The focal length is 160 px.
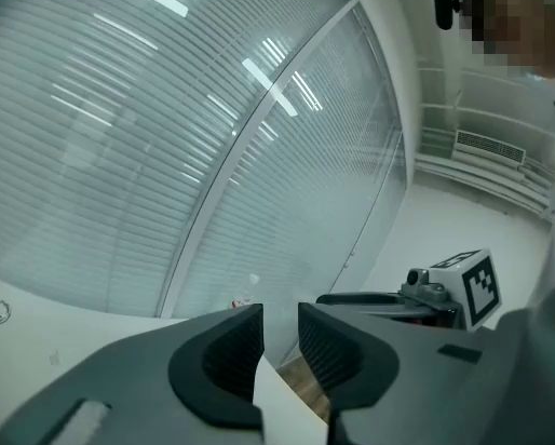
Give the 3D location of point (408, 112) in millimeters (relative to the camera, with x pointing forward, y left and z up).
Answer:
(1121, -1232, 1038)

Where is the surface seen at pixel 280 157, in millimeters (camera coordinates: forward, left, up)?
(502, -9, 210)

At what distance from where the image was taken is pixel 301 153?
0.553 meters

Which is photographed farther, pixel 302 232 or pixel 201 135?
pixel 302 232

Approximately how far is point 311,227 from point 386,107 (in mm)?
1026

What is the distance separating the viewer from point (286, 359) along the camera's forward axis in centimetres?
122.9

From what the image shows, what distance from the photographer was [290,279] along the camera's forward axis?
773 mm

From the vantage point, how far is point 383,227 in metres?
1.581

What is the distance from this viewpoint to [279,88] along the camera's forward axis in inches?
15.16

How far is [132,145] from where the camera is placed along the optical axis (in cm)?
24.9

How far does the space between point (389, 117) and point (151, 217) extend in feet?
4.867

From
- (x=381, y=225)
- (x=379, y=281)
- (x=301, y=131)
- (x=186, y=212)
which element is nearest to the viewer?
(x=186, y=212)

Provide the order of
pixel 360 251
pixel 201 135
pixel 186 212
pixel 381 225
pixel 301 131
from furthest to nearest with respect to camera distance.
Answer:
pixel 381 225
pixel 360 251
pixel 301 131
pixel 186 212
pixel 201 135

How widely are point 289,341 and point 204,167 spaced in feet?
4.272

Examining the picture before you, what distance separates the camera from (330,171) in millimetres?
693

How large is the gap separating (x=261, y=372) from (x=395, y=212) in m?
2.163

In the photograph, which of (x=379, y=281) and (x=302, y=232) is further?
(x=379, y=281)

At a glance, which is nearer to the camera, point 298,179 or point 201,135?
point 201,135

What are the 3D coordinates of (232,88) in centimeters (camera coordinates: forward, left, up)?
(32.9, 10.9, 33.2)

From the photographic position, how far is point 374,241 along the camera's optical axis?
1471 millimetres

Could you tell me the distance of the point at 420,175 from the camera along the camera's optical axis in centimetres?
189.9

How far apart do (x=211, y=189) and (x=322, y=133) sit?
478 mm

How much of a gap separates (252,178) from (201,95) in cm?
25.4
